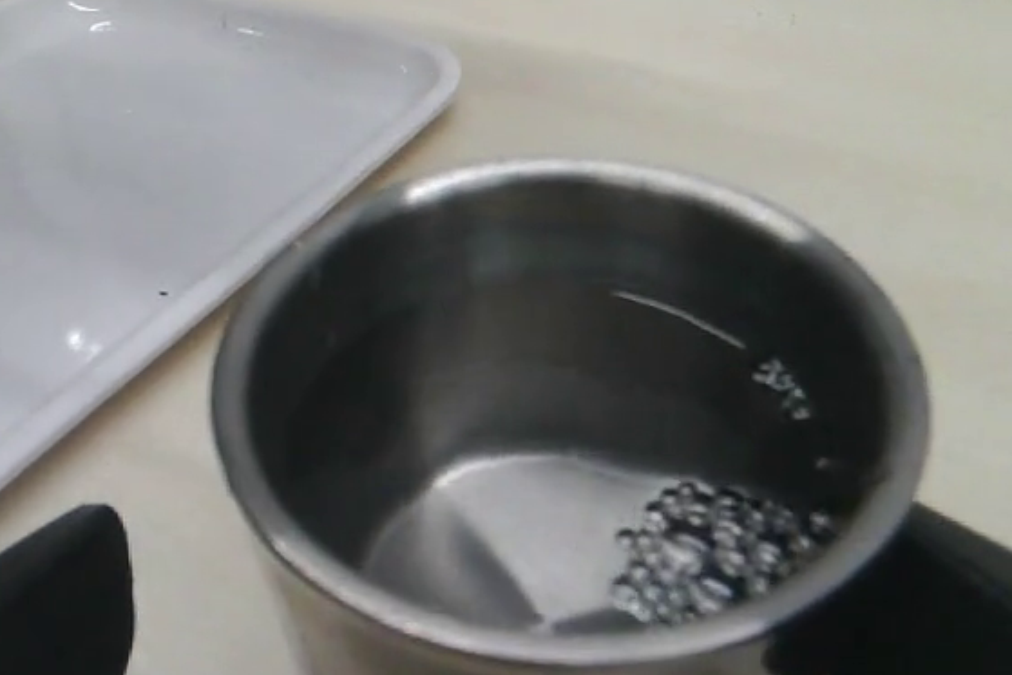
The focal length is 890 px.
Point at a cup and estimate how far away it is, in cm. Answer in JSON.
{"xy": [507, 355], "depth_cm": 13.1}
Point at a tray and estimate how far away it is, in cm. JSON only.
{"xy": [80, 163], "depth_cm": 28.3}
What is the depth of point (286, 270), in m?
0.106
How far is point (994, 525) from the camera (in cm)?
17.0
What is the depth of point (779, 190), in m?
0.253
